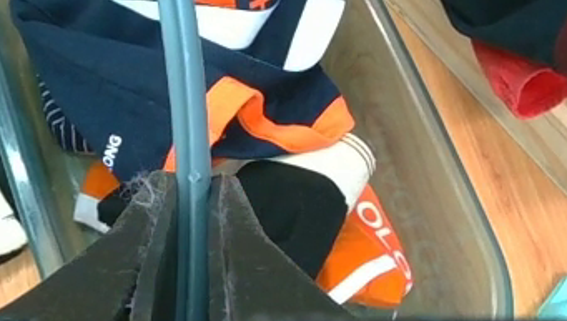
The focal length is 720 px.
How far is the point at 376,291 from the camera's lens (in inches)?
17.32

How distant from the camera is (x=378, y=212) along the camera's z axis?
0.491m

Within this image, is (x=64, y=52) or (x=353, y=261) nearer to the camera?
(x=64, y=52)

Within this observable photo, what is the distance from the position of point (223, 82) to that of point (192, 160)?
24.8 cm

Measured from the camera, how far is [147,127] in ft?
1.240

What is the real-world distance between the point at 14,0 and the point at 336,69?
215mm

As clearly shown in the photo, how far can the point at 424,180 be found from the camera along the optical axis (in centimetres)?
46.6

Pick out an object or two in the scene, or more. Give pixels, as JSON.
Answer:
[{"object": "hanger", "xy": [182, 37]}]

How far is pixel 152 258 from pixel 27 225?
29.0 centimetres

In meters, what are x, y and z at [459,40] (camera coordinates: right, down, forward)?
(0.129, -0.089, 0.535)

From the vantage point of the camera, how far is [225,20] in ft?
1.290

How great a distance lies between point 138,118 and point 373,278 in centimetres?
16.9

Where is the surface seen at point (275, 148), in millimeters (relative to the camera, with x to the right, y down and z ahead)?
(-5, -7, 394)

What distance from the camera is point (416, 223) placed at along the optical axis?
1.608ft

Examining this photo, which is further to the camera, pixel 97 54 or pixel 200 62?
pixel 97 54

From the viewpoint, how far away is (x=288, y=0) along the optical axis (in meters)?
0.429

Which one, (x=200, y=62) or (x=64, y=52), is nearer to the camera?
(x=200, y=62)

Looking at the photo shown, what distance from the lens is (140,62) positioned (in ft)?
1.242
